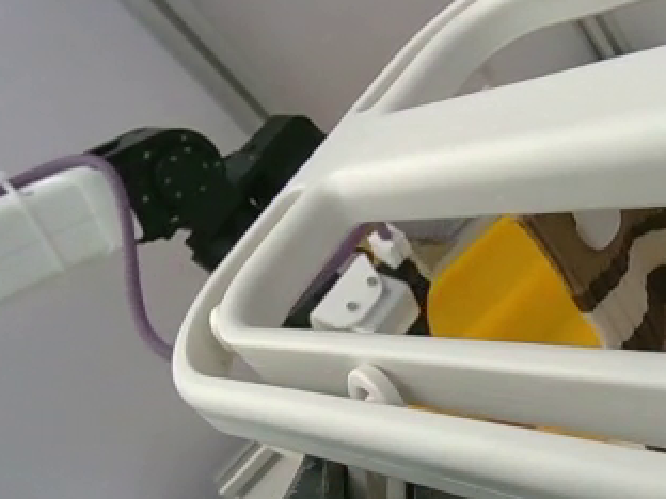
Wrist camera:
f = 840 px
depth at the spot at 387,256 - 47 centimeters
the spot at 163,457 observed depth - 88 centimeters
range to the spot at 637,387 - 9 centimeters
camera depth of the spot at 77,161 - 51 centimeters
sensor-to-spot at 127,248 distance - 51 centimeters
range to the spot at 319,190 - 17 centimeters
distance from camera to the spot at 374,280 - 47 centimeters
